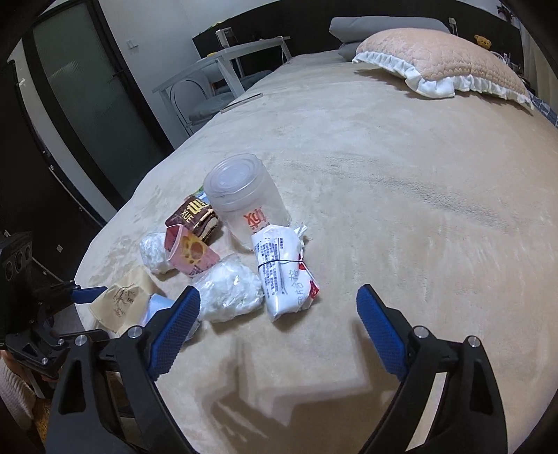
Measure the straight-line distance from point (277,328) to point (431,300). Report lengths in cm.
12.6cm
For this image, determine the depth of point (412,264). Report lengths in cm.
About 15.2cm.
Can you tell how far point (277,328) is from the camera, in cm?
Its depth is about 16.1cm.
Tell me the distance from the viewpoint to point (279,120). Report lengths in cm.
Somewhere near 40.0cm.
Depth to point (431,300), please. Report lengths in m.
It's about 0.128m away.
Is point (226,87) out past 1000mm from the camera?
yep
